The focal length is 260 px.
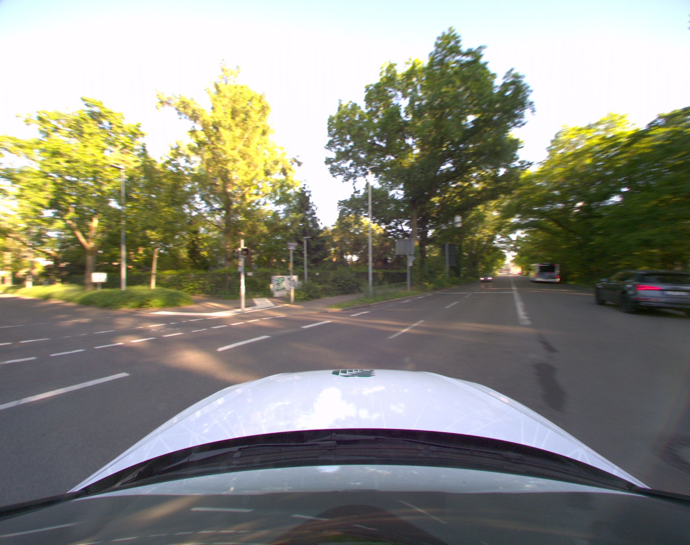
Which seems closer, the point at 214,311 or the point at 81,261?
the point at 214,311

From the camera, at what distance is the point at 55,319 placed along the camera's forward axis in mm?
10702

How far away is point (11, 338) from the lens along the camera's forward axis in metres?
7.29

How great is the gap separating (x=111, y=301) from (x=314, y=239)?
16.5 meters

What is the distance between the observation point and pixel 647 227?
17.1m

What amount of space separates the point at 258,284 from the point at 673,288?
63.5ft

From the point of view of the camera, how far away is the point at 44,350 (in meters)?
6.03

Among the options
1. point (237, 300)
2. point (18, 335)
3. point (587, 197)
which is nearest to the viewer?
point (18, 335)

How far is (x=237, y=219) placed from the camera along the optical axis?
21436 mm

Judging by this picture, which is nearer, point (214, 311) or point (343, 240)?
point (214, 311)

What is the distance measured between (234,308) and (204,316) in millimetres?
2411

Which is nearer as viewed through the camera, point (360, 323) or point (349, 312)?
point (360, 323)

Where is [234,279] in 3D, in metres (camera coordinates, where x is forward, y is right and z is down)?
(18.92, -8.46, 0.60)

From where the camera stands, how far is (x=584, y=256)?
31872mm

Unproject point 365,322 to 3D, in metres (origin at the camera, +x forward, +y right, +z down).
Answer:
(8.93, 0.53, 1.76)

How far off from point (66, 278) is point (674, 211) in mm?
67713

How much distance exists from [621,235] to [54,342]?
30908 millimetres

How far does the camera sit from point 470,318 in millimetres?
8825

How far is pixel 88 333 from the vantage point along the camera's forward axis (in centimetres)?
786

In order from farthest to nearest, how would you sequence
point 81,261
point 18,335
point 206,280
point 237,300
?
1. point 81,261
2. point 206,280
3. point 237,300
4. point 18,335

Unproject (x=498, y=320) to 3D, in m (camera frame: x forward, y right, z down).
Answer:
(8.45, 4.88, 1.59)

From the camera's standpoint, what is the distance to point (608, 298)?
1124 centimetres

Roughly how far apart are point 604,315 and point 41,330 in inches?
744
